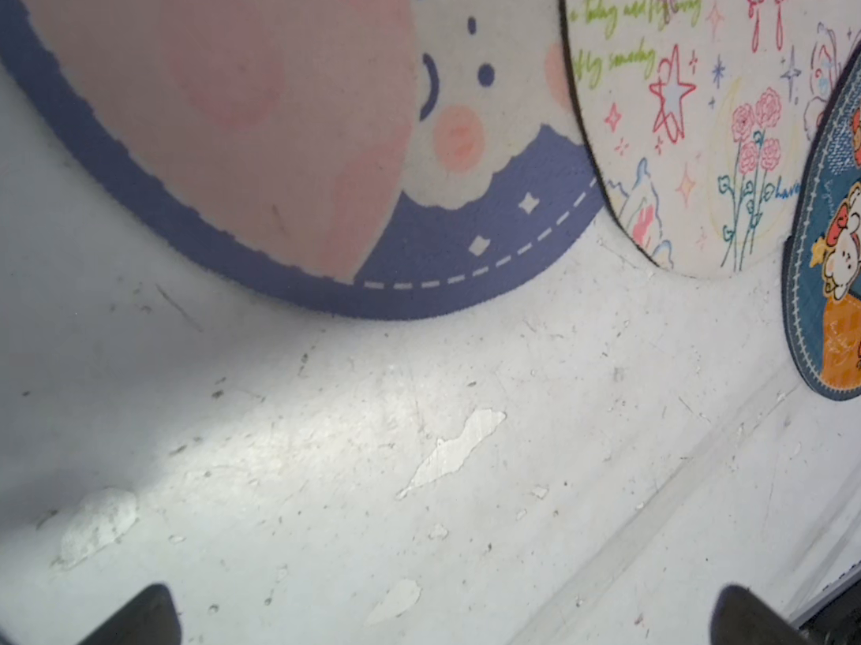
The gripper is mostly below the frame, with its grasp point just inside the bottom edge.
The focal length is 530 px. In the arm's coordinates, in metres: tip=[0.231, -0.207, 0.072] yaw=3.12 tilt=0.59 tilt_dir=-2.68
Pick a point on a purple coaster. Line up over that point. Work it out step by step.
Purple coaster: pixel (240, 54)
Spot straight below the gripper: (351, 480)
Error right in the image ≈ -0.020 m
Error up in the image ≈ 0.095 m
Image right, in the arm's axes = (cos(yaw), sin(yaw)) = (cos(3.12), sin(3.12)) = (-1.000, 0.022)
Image up, in the arm's axes = (-sin(yaw), cos(yaw)) = (-0.022, -1.000)
Move = error right × image right + error up × image up = -0.020 × (-1.000, 0.022) + 0.095 × (-0.022, -1.000) = (0.018, -0.095) m
Goal = tip + move = (0.231, -0.207) + (0.018, -0.095) = (0.249, -0.302) m
Length of the move = √(0.018² + (-0.095)²) = 0.097 m
Already lined up (within 0.02 m)? 0.097 ≥ 0.02, so no
